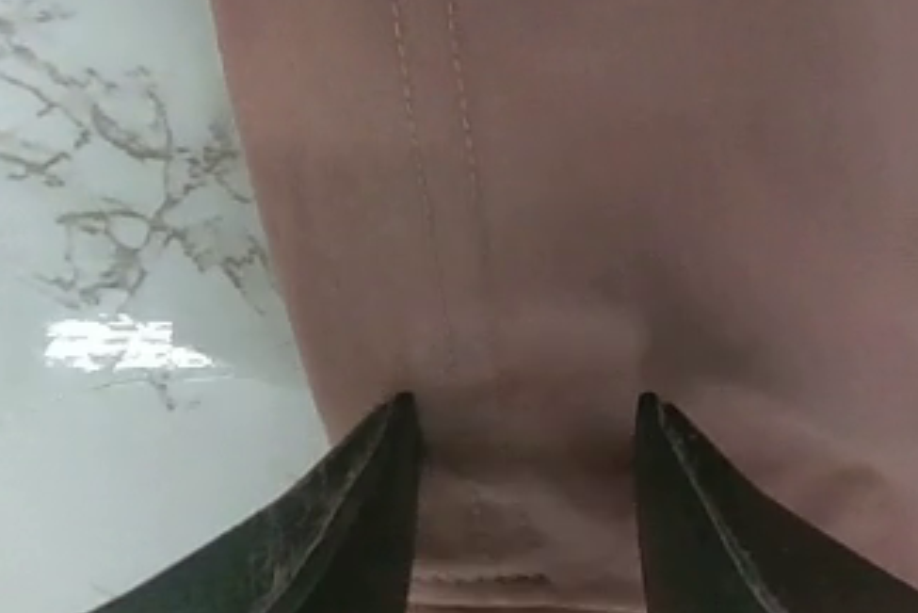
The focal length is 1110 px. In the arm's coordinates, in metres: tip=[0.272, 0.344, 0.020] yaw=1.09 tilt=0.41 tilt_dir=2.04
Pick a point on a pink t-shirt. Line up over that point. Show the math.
Pink t-shirt: pixel (851, 24)
Spot straight below the gripper: (517, 425)
Offset right in the image: about 0.041 m
Offset up in the image: about 0.053 m
Image right, in the arm's axes = (cos(yaw), sin(yaw)) = (cos(1.09), sin(1.09)) = (0.462, 0.887)
Image up, in the arm's axes = (-sin(yaw), cos(yaw)) = (-0.887, 0.462)
Move = offset right * image right + offset up * image up = 0.041 * (0.462, 0.887) + 0.053 * (-0.887, 0.462) = (-0.028, 0.061) m
Target = tip + move = (0.272, 0.344) + (-0.028, 0.061) = (0.244, 0.405) m
Distance to move = sqrt((-0.028)^2 + 0.061^2) = 0.067 m
Lined up already (within 0.02 m)? 0.067 >= 0.02, so no
